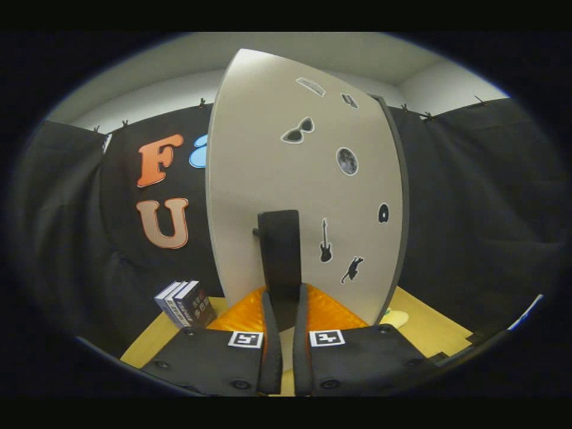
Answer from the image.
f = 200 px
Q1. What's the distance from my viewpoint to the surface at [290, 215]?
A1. approx. 14.6 centimetres

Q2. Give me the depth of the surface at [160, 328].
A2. approx. 54.7 centimetres

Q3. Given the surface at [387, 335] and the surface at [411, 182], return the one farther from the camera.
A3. the surface at [411, 182]

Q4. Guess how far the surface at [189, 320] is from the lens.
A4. approx. 53.8 centimetres

